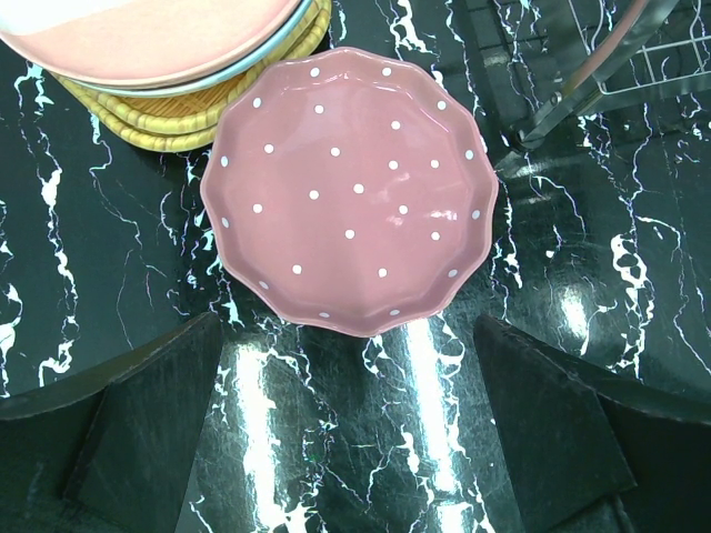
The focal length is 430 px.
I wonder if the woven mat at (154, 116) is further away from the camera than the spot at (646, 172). no
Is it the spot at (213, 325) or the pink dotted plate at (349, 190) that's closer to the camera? the spot at (213, 325)
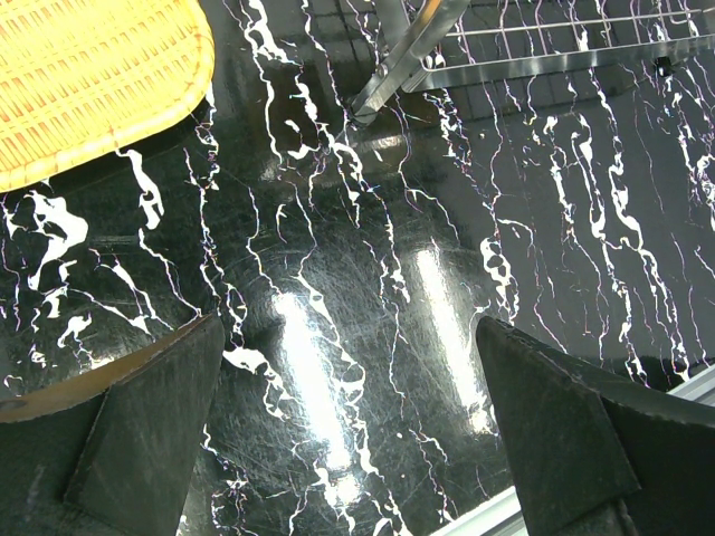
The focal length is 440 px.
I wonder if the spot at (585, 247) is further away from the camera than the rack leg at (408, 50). yes
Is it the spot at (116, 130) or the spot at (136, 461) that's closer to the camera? the spot at (136, 461)
